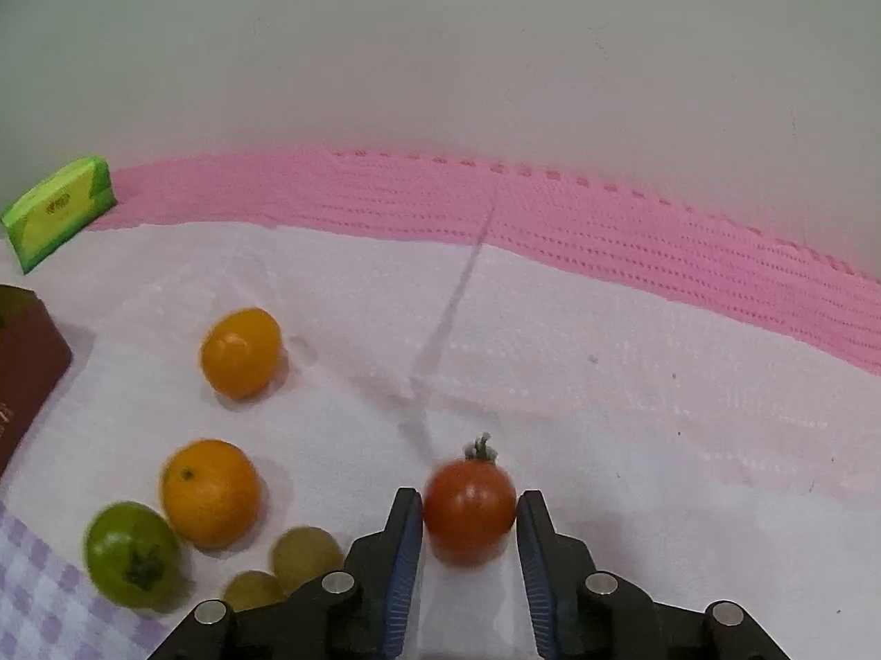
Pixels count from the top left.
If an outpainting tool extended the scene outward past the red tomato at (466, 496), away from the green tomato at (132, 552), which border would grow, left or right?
right
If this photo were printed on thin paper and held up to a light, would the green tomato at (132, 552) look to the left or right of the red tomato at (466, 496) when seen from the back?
right
